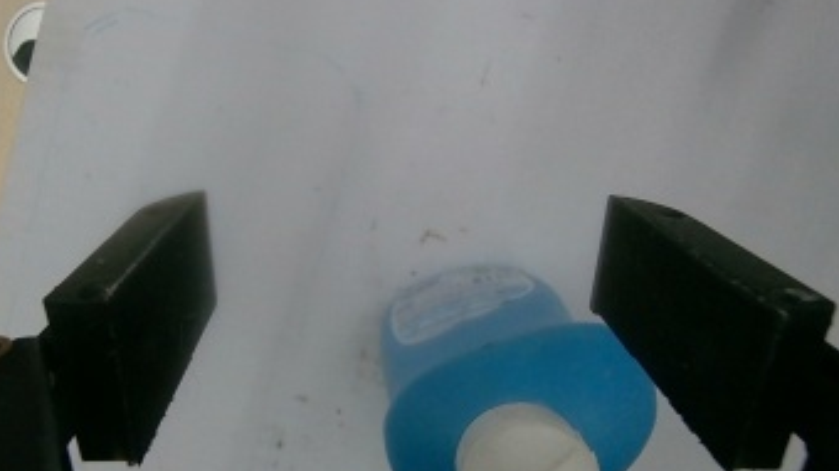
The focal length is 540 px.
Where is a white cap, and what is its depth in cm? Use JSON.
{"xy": [526, 462], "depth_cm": 12.0}
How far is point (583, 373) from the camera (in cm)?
14.6
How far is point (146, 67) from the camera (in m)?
0.32
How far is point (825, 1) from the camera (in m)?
0.29
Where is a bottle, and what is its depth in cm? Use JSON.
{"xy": [519, 425], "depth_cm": 12.7}
